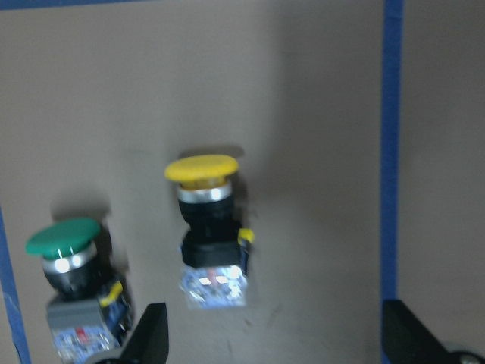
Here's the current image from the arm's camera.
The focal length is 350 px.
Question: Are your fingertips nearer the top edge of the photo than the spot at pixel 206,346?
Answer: yes

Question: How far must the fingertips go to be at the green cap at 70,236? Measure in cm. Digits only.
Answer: 12

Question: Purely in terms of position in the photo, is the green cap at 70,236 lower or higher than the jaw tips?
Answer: higher

